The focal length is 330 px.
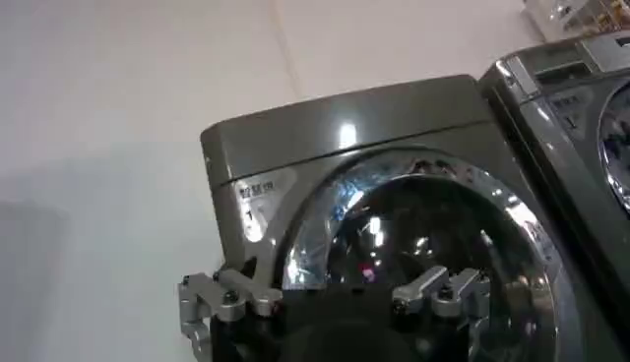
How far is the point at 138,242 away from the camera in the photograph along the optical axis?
4.226ft

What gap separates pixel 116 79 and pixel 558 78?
1.748 metres

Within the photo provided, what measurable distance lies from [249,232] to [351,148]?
0.869 feet

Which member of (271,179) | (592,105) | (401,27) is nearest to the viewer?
(271,179)

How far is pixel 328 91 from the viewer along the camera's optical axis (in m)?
1.722

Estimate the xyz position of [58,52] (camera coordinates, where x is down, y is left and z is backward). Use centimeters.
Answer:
(-63.5, 123.3, -154.5)

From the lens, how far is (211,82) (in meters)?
1.621

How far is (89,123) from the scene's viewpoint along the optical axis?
1437 mm

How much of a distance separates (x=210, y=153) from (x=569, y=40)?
1016mm

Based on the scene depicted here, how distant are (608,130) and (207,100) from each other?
4.926 ft

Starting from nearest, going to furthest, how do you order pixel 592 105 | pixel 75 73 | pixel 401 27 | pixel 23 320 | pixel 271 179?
1. pixel 271 179
2. pixel 592 105
3. pixel 23 320
4. pixel 75 73
5. pixel 401 27

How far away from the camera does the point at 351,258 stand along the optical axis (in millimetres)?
631

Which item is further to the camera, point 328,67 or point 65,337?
point 328,67

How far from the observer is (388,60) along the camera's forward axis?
6.133 ft

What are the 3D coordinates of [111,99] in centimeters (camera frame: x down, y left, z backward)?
(-39.6, 94.7, -149.5)

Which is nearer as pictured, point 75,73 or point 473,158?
point 473,158

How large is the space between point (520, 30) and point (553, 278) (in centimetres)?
218.2

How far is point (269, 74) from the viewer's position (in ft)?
5.569

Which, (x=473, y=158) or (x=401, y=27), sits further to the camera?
(x=401, y=27)

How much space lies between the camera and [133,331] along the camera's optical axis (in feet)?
3.855

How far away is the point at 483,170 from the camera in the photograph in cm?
66.7

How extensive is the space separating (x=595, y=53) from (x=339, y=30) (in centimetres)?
129.5

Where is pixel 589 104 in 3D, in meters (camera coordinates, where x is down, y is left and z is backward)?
(-0.206, -0.699, -0.825)
